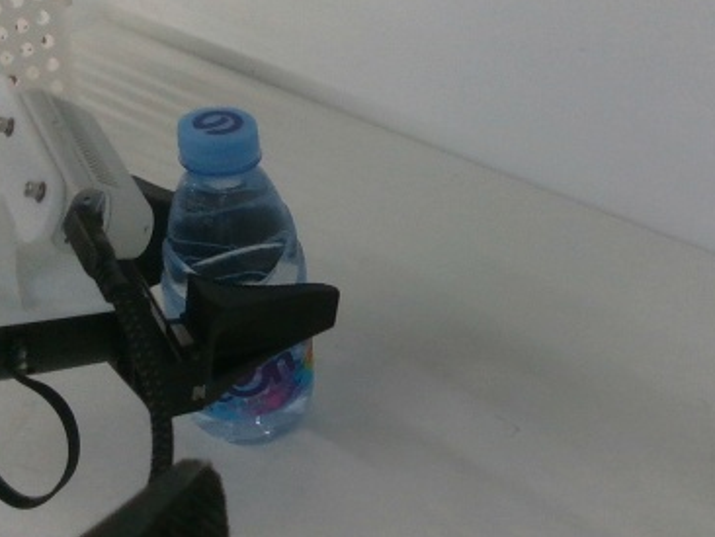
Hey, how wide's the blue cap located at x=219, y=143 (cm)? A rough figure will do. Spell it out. Three centimetres.
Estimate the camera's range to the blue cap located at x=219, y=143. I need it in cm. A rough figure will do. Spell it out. Thirty-four centimetres.
